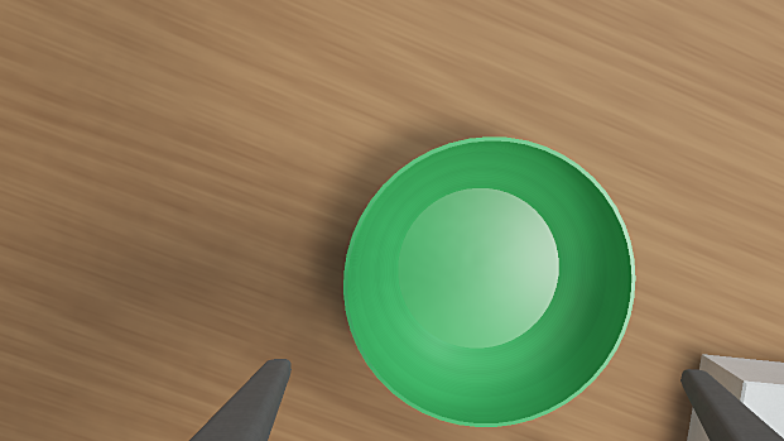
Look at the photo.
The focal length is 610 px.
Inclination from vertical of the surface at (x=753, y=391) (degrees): 88
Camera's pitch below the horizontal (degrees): 84
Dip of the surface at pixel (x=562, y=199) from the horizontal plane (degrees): 48
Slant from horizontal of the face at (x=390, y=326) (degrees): 46
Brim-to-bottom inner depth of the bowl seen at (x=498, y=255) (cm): 3
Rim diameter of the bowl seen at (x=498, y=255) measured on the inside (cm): 9
